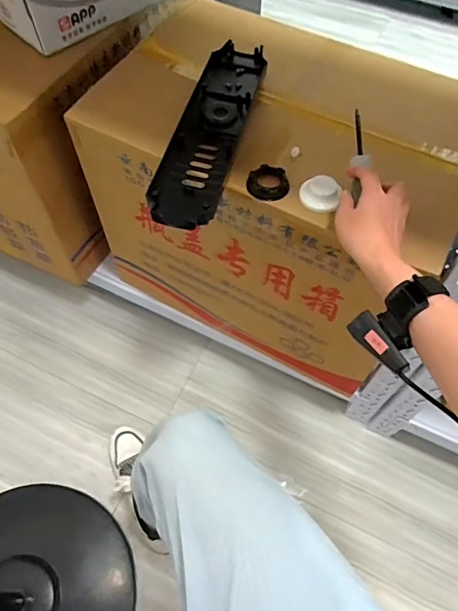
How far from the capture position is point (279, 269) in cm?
73.7

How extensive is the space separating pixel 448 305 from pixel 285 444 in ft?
2.422

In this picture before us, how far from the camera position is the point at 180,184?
24.49 inches

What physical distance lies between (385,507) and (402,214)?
0.725 metres

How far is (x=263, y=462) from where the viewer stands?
1.065 metres

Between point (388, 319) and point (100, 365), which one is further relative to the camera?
point (100, 365)

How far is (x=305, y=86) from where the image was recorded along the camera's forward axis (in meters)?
0.770

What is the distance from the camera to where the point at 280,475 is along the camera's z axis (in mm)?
1056

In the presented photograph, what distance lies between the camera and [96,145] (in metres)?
0.730

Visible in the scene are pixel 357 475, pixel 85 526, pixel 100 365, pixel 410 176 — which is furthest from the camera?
pixel 100 365

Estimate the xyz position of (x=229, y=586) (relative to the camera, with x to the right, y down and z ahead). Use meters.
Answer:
(0.000, 0.276, 0.460)

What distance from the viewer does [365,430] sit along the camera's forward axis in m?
1.066

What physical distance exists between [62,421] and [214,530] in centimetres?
69.6

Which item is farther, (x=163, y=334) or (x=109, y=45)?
(x=163, y=334)

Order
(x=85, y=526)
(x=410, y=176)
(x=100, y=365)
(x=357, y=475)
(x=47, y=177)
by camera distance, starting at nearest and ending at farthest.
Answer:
(x=410, y=176), (x=47, y=177), (x=85, y=526), (x=357, y=475), (x=100, y=365)

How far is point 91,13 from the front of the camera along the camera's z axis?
79.3 cm

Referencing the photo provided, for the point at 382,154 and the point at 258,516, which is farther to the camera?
the point at 382,154

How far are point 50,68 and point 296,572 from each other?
2.643 ft

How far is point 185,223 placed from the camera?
1.914 feet

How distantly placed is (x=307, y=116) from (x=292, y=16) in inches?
66.69

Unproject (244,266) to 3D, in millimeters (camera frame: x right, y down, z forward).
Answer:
(26, -65, 786)

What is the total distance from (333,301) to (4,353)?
86.1cm

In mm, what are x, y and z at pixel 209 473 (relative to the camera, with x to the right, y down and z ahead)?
(-22, 183, 510)
